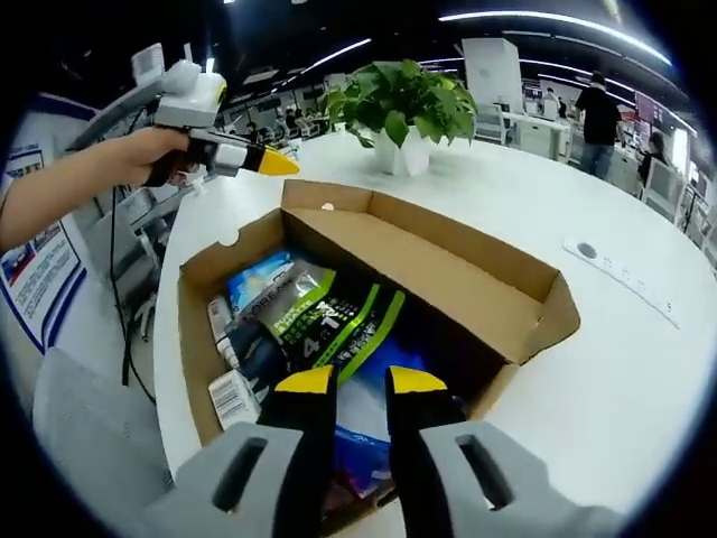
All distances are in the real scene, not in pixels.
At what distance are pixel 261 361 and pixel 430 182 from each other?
491 mm

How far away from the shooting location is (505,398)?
14.5cm

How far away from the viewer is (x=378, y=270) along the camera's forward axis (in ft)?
0.531

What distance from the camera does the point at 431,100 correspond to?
39.8cm

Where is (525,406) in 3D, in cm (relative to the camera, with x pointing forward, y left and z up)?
(13.2, -13.8, -11.7)

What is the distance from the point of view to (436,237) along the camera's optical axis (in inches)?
11.39

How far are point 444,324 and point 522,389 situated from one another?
0.117 metres

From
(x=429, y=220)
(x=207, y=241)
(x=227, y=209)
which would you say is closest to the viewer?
(x=429, y=220)

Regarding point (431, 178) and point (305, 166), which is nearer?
point (431, 178)

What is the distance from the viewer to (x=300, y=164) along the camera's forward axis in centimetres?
86.7

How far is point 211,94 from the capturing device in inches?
6.31

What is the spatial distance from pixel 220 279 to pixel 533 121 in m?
3.161

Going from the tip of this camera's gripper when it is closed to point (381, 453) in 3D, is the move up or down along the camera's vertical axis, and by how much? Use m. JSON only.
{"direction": "down", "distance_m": 0.041}

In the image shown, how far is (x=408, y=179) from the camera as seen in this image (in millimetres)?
528

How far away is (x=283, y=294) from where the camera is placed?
21.8 centimetres

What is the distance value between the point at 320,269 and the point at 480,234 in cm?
18.0

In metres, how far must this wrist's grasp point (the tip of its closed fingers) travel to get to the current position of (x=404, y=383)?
0.040

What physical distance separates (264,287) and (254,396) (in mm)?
141

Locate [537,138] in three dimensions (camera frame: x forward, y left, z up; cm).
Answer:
(185.0, -205.7, 146.7)

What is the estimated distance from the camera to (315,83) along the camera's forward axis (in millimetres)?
4969

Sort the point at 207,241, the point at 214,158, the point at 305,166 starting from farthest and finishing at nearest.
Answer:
1. the point at 305,166
2. the point at 207,241
3. the point at 214,158

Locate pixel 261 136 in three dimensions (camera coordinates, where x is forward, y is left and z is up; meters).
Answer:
(5.011, 2.492, 3.294)

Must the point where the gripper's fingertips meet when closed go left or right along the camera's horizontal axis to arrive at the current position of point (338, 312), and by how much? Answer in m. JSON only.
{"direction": "left", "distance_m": 0.026}

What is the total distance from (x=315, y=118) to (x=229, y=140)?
5.875 metres

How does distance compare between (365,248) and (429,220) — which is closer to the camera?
(365,248)

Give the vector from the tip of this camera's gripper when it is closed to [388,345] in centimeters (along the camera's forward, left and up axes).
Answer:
(2.6, -0.8, 0.0)

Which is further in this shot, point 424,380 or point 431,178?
point 431,178
